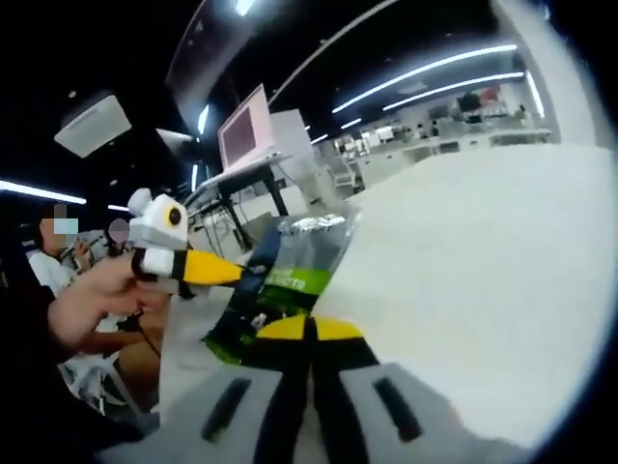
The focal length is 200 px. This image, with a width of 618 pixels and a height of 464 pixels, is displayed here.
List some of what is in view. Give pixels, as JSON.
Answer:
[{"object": "pouch", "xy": [290, 266]}]

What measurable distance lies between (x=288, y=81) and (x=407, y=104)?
112.11 inches

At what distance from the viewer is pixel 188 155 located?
1.25 metres

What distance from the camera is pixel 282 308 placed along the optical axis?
149mm

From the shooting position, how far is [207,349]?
153mm

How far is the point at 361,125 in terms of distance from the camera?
4702 millimetres

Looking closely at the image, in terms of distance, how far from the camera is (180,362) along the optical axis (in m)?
0.14

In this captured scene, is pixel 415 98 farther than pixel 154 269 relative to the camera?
Yes

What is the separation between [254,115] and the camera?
57.3 centimetres

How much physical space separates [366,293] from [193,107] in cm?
106.2

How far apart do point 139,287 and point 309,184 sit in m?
4.47

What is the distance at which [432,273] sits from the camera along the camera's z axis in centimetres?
14.8

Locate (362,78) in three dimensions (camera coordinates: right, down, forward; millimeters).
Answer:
(1239, -3439, 3559)

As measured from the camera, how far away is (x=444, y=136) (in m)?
3.45

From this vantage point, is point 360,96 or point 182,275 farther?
point 360,96

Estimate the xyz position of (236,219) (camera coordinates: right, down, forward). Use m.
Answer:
(-0.538, -0.075, 1.450)

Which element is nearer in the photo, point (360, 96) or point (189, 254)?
point (189, 254)

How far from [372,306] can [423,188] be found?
13.75 inches
